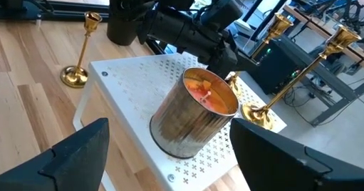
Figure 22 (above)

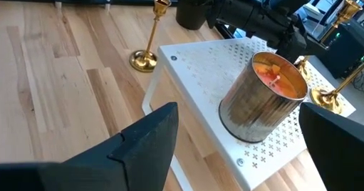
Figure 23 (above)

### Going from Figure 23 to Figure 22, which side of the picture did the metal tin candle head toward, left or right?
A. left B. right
A

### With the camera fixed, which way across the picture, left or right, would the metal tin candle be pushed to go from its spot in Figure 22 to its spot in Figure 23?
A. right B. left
A

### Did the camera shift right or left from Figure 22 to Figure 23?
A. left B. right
A

